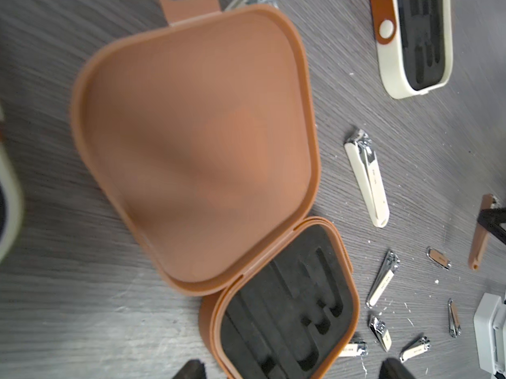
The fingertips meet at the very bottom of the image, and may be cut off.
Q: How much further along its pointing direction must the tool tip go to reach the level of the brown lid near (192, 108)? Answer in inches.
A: Roughly 2.4 in.
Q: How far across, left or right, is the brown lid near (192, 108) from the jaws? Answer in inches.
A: 1.5 in left or so.
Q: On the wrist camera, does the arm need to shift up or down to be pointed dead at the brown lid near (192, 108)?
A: Should be up.
